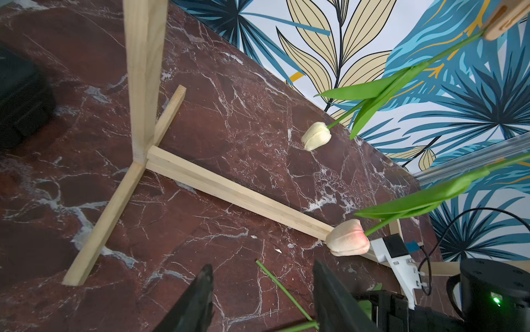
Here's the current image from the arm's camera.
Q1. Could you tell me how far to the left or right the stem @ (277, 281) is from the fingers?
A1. Right by 0.019 m

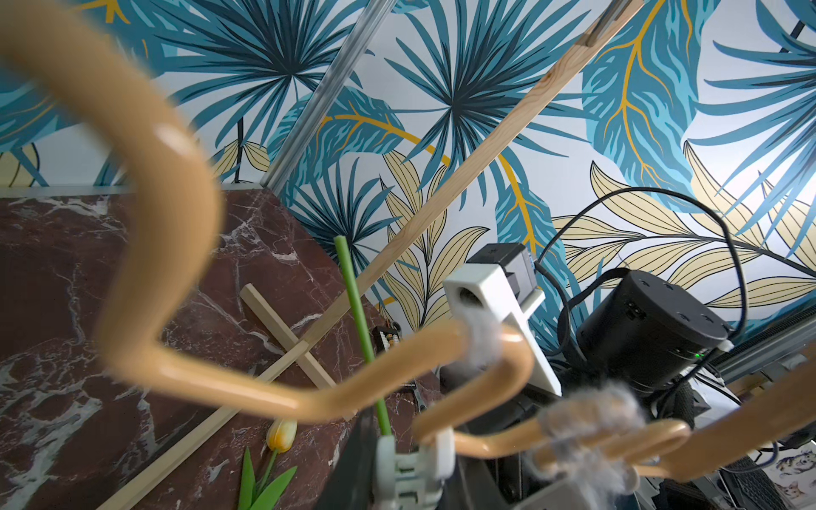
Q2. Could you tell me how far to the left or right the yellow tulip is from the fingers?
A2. Left by 0.161 m

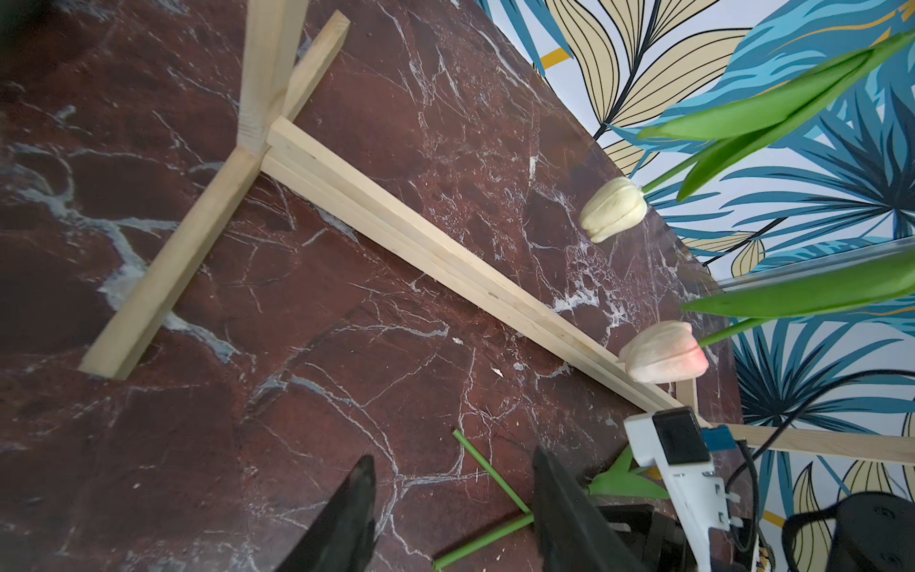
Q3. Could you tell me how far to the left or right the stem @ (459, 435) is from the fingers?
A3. Right by 0.002 m

